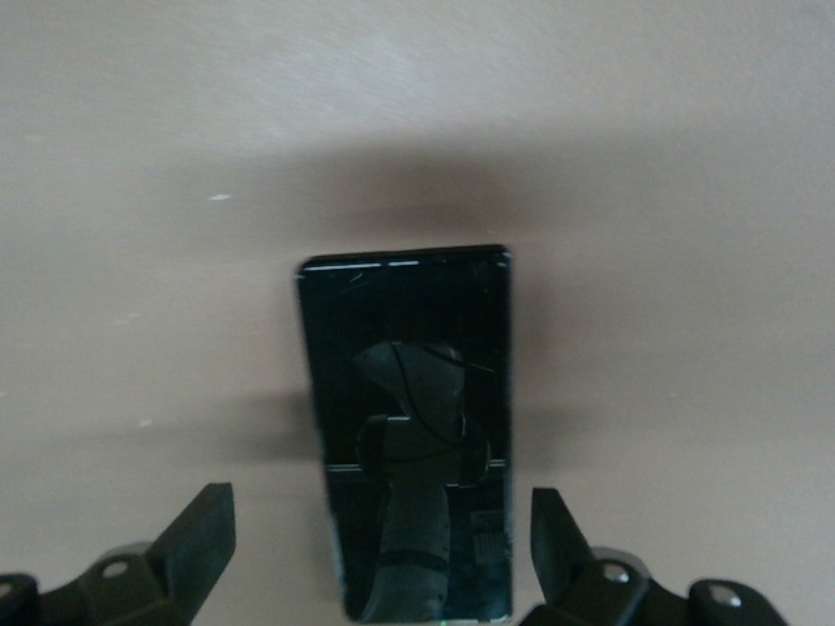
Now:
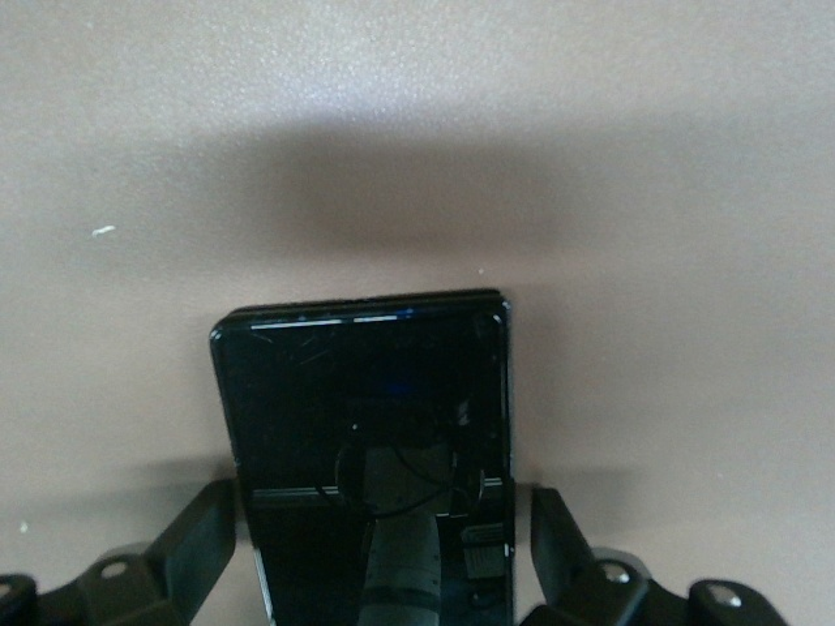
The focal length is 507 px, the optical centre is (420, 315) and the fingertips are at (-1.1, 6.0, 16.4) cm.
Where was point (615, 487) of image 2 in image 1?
[588, 425]
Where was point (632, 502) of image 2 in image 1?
[601, 441]
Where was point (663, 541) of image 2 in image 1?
[627, 479]
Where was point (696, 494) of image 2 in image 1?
[653, 437]
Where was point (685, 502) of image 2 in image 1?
[645, 444]
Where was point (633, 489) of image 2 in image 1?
[603, 430]
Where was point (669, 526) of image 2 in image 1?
[632, 465]
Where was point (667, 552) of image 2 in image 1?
[630, 490]
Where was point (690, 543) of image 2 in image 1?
[649, 481]
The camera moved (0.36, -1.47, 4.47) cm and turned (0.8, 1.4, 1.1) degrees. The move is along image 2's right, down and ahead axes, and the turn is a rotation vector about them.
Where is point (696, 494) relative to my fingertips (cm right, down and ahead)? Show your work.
Match in image 1: (653, 437)
Lens distortion: small
Corrected for the turn = (653, 437) rotated by (-0.8, -1.4, -1.1) degrees = (641, 439)
Disparity in x = 641 − 696 = -55 px
Pixels from centre = 641 − 420 = 221 px
Depth = (focal length × move right − pixels from centre × move ahead) ÷ disparity = (507 × 0.36 − 221 × 4.47) ÷ (-55) = (182.52 − 987.87) ÷ (-55) = -805.35 ÷ (-55) = 14.6 cm
Right of the camera ≈ 8.0 cm
Down from the camera ≈ 5.3 cm
Offset = (right, down, depth) − fingertips = (8.0, 5.3, 14.6) − (-1.1, 6.0, 16.4) = (9.1, -0.7, -1.8) cm
Between the fingers? no
